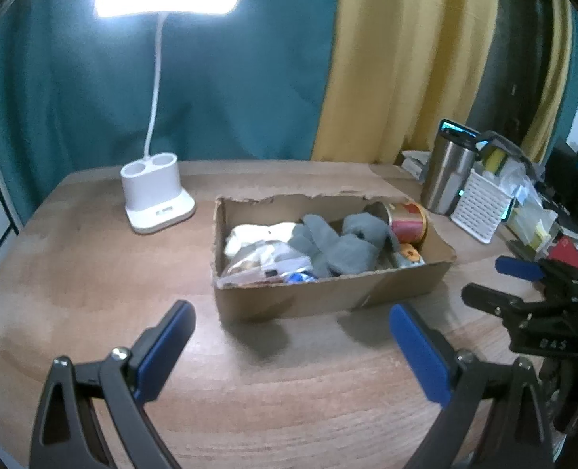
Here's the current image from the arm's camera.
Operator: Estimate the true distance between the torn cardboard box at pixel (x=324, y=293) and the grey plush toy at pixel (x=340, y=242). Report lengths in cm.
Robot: 5.8cm
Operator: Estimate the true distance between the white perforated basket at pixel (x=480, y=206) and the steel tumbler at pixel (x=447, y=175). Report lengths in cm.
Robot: 9.0cm
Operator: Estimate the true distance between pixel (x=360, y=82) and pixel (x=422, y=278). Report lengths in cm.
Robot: 39.9cm
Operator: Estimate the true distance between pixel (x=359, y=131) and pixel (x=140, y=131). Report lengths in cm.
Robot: 47.5cm
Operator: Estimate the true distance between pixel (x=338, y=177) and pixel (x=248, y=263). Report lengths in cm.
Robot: 36.0cm
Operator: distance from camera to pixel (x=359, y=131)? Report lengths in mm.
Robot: 497mm
